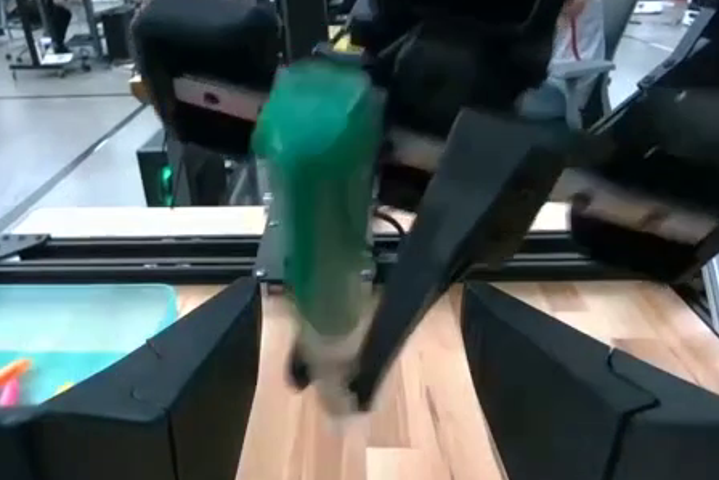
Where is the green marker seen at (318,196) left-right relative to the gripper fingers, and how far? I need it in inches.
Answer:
0.4 inches to the left, approximately.
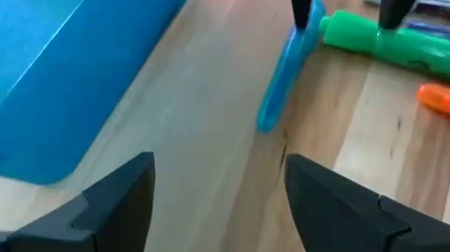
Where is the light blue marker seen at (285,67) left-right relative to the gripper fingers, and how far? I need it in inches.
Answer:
1.5 inches to the right, approximately.
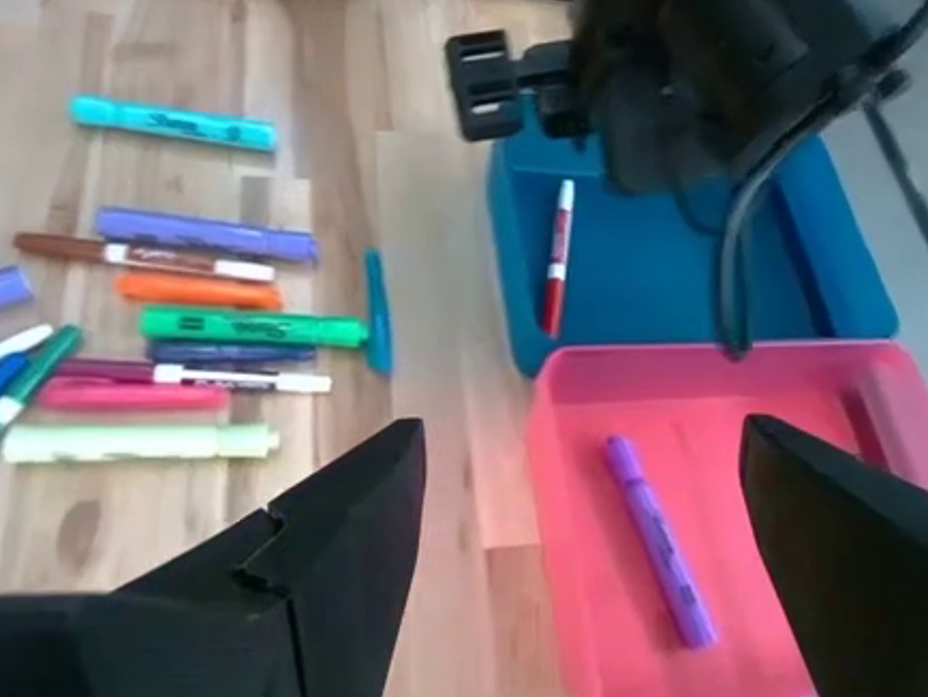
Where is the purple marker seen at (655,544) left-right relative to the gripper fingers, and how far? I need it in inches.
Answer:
2.4 inches to the right, approximately.
